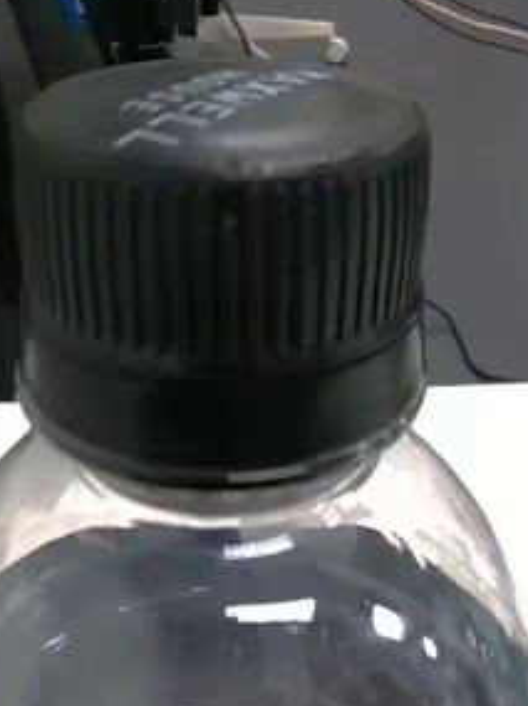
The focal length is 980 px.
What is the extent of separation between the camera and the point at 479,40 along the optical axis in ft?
9.042

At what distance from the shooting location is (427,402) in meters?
0.321

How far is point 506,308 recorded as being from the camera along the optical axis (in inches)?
69.20

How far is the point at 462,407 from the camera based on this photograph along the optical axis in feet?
1.049

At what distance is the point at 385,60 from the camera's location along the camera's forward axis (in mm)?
2650

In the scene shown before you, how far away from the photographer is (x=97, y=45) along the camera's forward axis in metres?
0.524

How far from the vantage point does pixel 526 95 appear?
2478mm

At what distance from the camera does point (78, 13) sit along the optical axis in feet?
1.656
